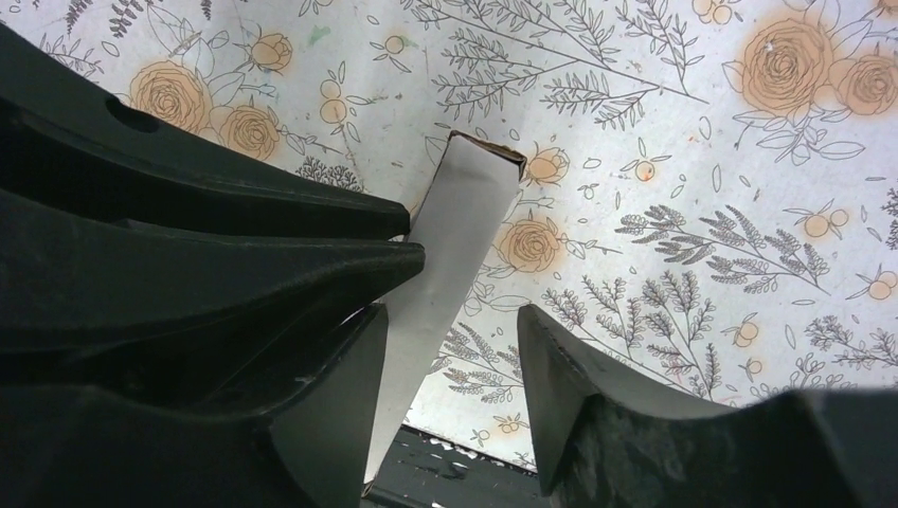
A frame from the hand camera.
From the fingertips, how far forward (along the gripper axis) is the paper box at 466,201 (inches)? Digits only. 0.9
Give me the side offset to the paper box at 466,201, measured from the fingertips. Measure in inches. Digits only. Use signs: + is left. -0.2
